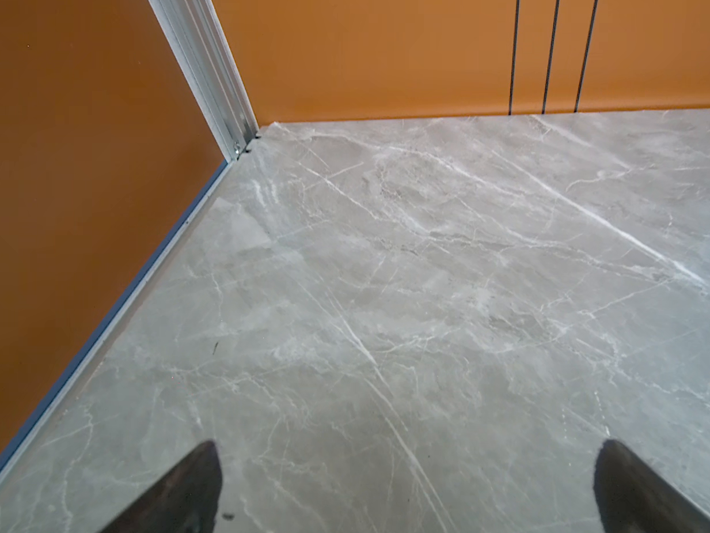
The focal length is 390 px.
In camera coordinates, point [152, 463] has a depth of 0.239 metres.
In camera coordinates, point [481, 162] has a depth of 0.359 metres.
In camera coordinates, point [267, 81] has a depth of 0.486 metres.
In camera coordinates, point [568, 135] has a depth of 0.359 metres.
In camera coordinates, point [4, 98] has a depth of 0.303 metres.
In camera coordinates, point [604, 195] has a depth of 0.293 metres.
